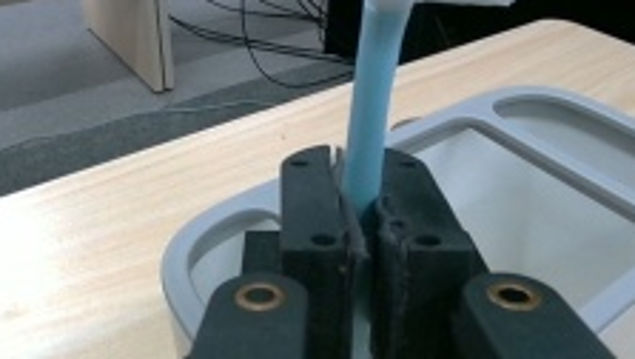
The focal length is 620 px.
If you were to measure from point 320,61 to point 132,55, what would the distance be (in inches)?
21.67

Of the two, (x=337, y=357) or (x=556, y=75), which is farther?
(x=556, y=75)

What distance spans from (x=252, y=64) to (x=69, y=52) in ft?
1.869

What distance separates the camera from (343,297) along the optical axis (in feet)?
0.270

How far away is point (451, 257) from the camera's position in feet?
0.262

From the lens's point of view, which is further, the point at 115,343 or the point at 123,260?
the point at 123,260

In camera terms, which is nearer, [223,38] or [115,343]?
[115,343]

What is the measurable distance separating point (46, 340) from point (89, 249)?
0.055 m

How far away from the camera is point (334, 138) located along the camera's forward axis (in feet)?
1.280

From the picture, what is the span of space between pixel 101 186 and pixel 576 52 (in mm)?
383

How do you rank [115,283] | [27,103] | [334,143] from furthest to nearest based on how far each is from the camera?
[27,103] > [334,143] > [115,283]

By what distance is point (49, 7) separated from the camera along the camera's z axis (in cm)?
213.5

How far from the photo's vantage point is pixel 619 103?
1.435ft

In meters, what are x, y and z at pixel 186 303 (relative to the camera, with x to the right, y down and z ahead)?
(-0.026, 0.025, 0.124)

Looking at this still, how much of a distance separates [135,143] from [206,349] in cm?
150.3

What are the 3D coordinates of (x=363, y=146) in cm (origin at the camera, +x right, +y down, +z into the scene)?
(0.7, -0.5, 9.3)

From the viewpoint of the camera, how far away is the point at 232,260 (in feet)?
0.514

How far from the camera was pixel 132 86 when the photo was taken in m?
1.716

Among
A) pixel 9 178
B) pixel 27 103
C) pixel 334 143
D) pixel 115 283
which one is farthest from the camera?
pixel 27 103

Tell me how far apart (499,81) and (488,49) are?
0.054 m

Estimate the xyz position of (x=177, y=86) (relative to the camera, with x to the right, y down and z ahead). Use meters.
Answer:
(-0.392, -0.261, 1.716)

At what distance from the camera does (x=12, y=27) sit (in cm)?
199.5

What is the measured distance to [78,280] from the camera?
0.919 feet
